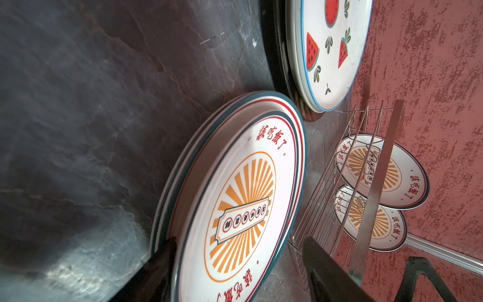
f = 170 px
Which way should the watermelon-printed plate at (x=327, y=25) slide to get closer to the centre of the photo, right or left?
left
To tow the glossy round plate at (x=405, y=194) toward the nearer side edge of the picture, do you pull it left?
no
